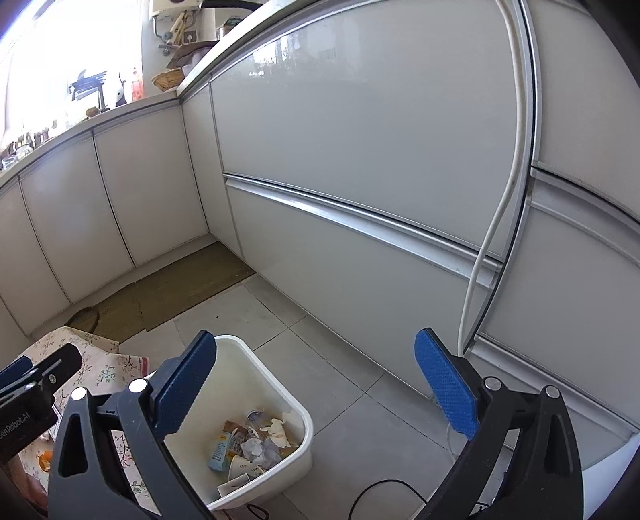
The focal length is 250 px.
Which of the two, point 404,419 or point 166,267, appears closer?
point 404,419

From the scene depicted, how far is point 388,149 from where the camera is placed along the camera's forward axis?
268 mm

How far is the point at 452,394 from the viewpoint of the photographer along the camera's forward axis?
0.068 meters

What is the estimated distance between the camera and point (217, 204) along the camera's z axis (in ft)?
2.762

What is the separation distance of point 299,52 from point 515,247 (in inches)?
15.35

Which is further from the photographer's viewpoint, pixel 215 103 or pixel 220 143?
pixel 220 143

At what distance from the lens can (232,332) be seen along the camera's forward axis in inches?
27.41

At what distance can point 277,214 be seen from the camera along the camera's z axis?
1.753ft

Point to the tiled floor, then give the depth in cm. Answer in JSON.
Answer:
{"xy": [341, 360], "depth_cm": 59.5}

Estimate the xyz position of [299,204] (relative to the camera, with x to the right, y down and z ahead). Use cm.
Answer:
(-3.8, -10.3, 45.2)

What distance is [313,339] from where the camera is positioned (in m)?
0.660

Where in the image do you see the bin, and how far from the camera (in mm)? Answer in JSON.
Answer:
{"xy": [248, 433], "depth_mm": 401}

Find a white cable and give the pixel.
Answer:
(505, 199)

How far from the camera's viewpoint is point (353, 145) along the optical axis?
0.997ft

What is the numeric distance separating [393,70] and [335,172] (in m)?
0.177

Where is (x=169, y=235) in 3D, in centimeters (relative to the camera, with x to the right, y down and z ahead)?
(-68.1, -11.6, 97.1)

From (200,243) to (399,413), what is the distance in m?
1.092

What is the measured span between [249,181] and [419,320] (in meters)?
0.482

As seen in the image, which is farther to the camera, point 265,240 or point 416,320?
point 265,240

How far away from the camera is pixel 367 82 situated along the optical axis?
0.781 ft
